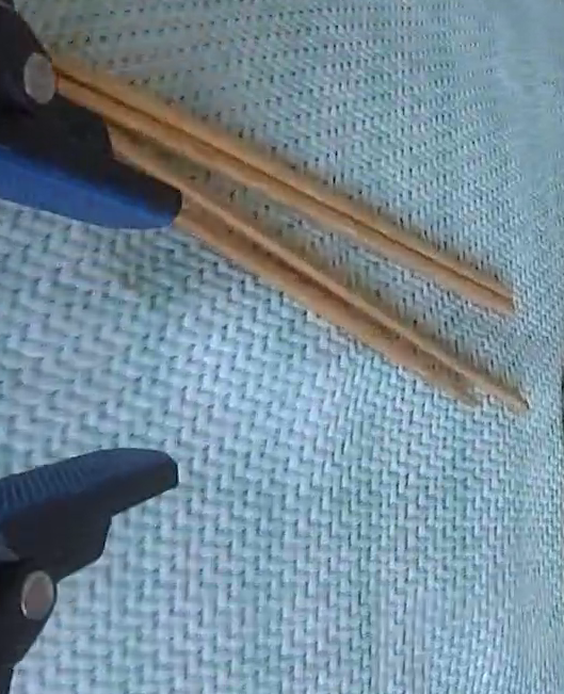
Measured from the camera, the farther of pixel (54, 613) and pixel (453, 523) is pixel (453, 523).
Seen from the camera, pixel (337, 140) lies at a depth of 0.248 metres.
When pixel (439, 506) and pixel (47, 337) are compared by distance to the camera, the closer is pixel (47, 337).
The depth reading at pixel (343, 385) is 0.222 metres.
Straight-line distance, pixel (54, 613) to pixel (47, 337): 0.071 metres.
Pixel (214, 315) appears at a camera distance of 0.195 metres.
